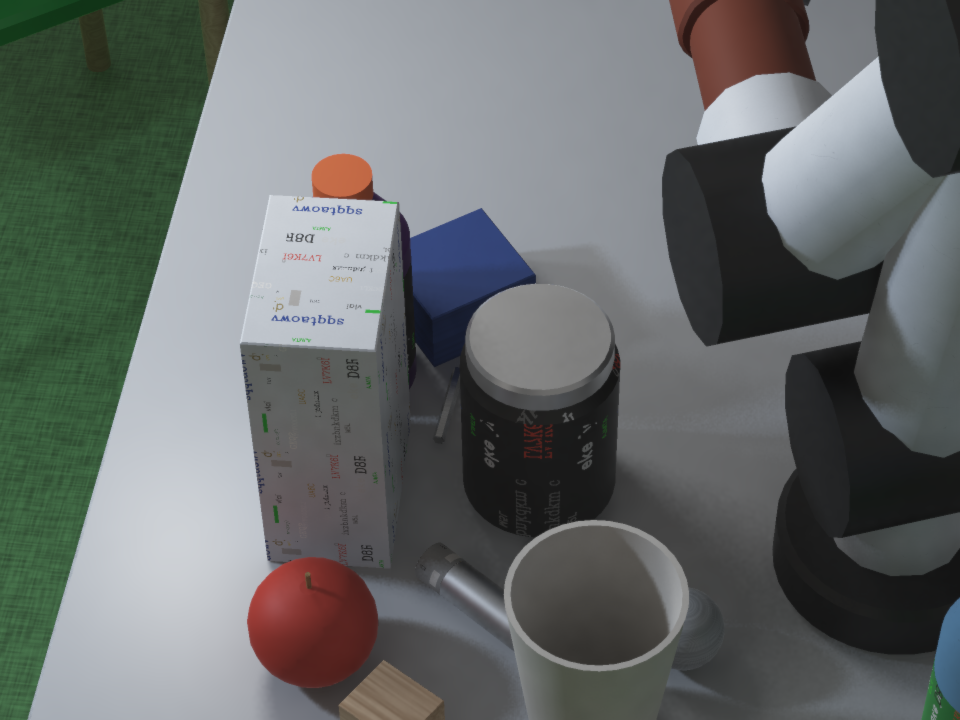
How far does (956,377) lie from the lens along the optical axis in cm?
108.7

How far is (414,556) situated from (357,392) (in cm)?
13.8

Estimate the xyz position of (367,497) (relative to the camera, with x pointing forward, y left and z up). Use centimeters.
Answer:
(122.4, 5.4, -6.7)

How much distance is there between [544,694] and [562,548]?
0.223ft

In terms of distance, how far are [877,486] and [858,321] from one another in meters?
0.24

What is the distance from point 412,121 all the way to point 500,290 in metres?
0.18

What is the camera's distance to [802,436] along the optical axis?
47.12 inches

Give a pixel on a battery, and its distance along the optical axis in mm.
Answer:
(465, 589), 1234 mm

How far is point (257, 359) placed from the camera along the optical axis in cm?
115.3

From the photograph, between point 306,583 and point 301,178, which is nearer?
point 306,583

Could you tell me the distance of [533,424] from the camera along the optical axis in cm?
120.5

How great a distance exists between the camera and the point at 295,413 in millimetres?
1180

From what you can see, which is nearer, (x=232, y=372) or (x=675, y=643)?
(x=675, y=643)

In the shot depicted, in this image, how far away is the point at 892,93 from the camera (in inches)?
38.46

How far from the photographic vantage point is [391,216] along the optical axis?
1197mm

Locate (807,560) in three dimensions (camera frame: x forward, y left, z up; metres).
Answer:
(1.224, -0.158, -0.097)

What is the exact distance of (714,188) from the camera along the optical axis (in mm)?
1077

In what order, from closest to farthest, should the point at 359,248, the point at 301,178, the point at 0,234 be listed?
the point at 359,248 < the point at 301,178 < the point at 0,234
